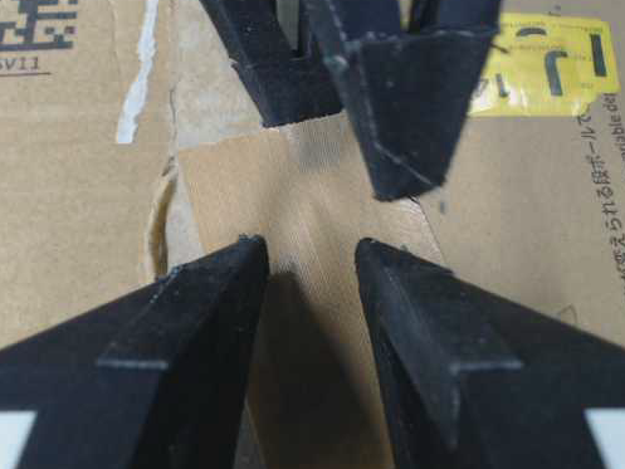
Q1. The yellow sticker seen at (x=540, y=66) from the tape seen at (x=294, y=298), distance? Answer in inches.
A1. 3.5

Q2. How far off is the yellow sticker seen at (x=540, y=66) from whoever took this picture? Answer in inches.
A2. 8.0

Q3. nearer the camera? the spot at (x=488, y=358) or the spot at (x=286, y=402)
A3. spot at (x=488, y=358)

Q4. Tell me which of the spot at (x=81, y=404) and the spot at (x=118, y=224) is more distant from the lens.
A4. spot at (x=118, y=224)

Q5. Depth of the tape seen at (x=294, y=298) from the viewer? Answer in inches.
A5. 6.6

